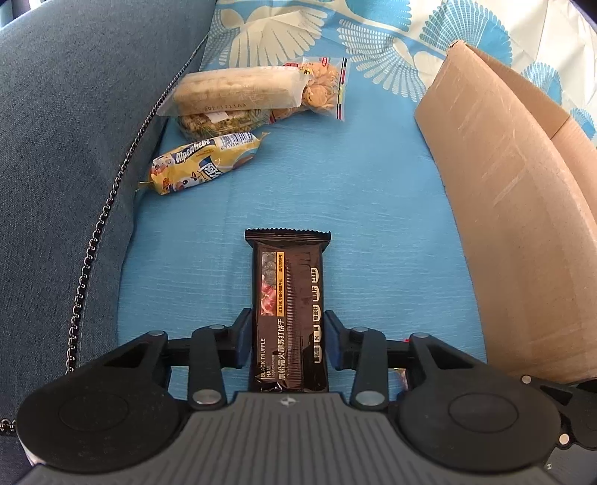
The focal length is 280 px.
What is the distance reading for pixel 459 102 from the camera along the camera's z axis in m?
0.22

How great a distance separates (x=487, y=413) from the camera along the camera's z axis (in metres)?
0.05

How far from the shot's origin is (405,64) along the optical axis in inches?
14.00

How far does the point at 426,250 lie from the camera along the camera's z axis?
0.21 meters

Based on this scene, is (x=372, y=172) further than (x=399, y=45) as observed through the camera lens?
No

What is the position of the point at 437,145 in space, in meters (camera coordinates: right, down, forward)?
(0.167, -0.119, 0.268)

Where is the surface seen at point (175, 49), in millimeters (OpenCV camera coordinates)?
(-116, -203, 209)

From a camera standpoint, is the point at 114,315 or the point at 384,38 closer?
the point at 114,315

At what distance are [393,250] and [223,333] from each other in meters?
0.16

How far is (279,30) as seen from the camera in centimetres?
29.4

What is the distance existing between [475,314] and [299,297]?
16.3cm

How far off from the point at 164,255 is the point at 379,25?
1.532ft

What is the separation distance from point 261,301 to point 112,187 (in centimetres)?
12.6

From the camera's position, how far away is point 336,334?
0.11 meters

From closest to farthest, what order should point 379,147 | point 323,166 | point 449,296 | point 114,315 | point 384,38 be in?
1. point 114,315
2. point 449,296
3. point 323,166
4. point 379,147
5. point 384,38

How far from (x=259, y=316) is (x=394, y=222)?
0.474 ft

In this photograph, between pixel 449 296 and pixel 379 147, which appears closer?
pixel 449 296

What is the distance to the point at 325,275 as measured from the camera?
0.629ft

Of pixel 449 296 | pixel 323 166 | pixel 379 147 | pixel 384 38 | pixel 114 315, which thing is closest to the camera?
pixel 114 315

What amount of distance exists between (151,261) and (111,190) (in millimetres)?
58

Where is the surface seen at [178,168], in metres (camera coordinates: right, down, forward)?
(-0.086, -0.063, 0.196)

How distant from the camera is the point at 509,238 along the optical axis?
16.7 centimetres

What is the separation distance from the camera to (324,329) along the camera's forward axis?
14.0cm
